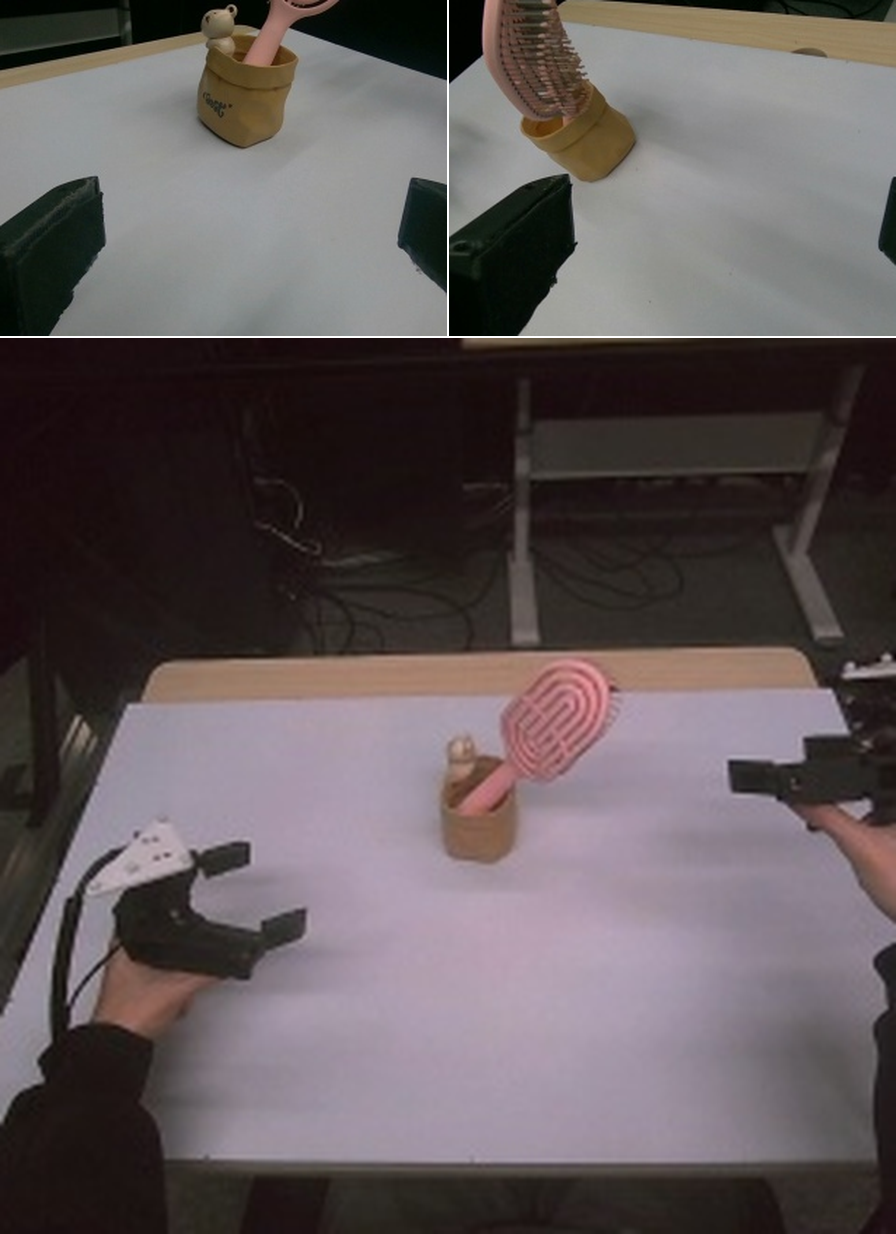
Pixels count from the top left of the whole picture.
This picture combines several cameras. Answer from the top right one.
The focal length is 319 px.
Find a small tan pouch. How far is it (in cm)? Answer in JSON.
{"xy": [582, 139], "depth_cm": 28.4}
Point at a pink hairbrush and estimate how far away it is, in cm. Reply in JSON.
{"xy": [531, 52], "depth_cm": 17.9}
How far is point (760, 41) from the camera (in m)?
0.403
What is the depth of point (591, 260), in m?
0.278
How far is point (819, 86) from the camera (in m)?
0.310
